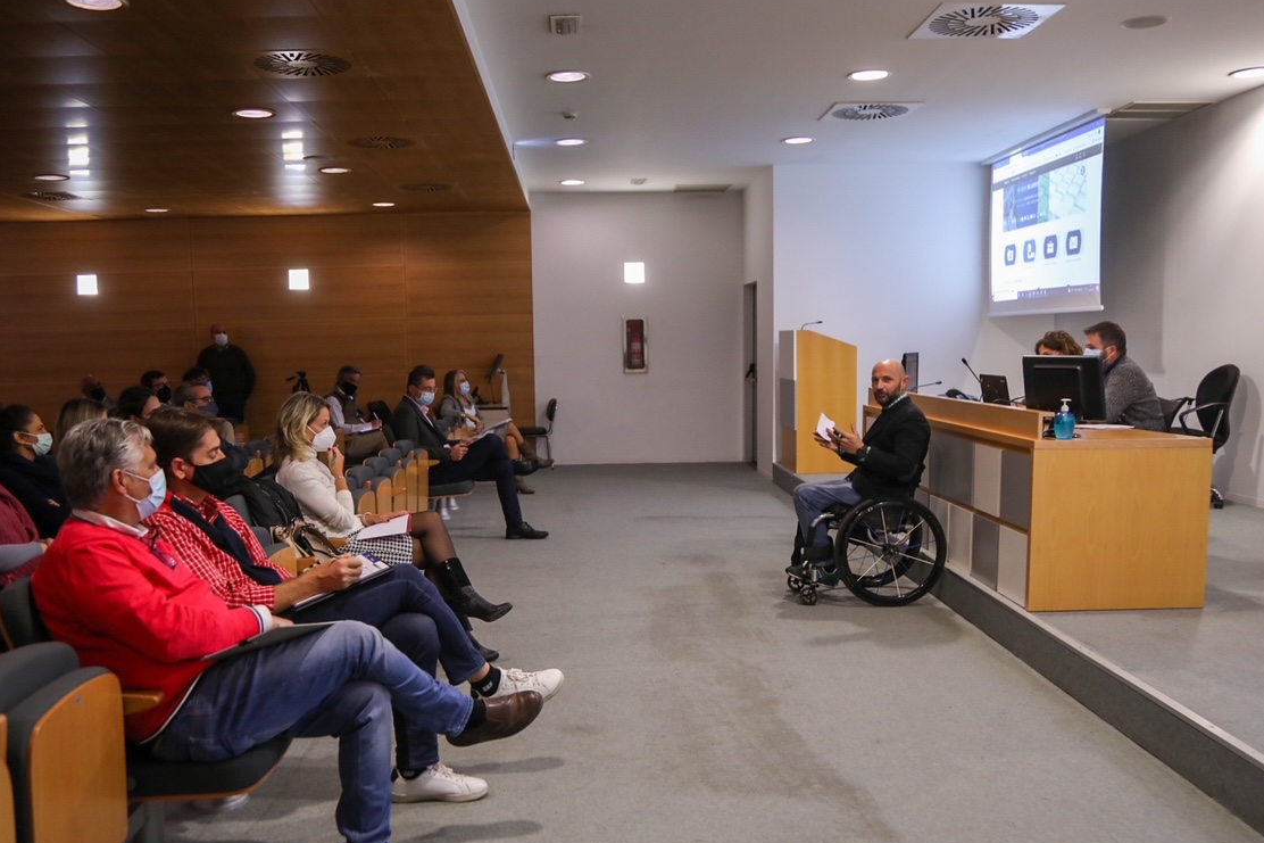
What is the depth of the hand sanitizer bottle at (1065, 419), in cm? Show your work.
Endpoints: (1066, 398), (1063, 440)
Real span ≈ 18.4 cm
Apparent span = √((1066 − 1063)² + (440 − 398)²) = 42 px
Focal length ≈ 1090 px
Distance from the camera = focal length × real span / apparent span = 1090 × 18.4 / 42 = 477.5 cm
